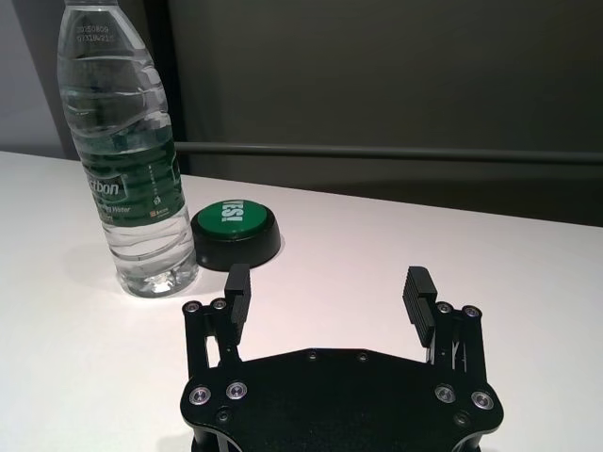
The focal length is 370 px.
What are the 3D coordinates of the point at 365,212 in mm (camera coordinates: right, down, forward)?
(71, -21, 430)

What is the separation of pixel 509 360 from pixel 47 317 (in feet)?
1.114

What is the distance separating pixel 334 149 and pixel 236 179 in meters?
0.379

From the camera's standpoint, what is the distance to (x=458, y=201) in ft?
3.094

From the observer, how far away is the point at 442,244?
372 millimetres

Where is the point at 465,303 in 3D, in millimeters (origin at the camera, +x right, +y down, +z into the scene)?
(131, 59, 298)

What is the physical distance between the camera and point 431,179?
93.6cm

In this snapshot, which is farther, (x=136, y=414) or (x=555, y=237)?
(x=555, y=237)

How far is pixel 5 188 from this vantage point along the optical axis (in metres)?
0.491

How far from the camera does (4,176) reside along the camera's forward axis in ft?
1.725

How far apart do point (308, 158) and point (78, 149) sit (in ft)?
2.492

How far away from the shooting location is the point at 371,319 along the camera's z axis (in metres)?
0.283

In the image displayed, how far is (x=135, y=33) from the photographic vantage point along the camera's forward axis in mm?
227

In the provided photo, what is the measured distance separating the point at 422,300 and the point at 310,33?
0.793 m

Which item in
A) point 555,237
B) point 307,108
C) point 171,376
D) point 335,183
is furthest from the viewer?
point 335,183

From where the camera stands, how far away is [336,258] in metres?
0.352

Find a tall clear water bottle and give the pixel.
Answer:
(127, 160)

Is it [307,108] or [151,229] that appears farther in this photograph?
[307,108]
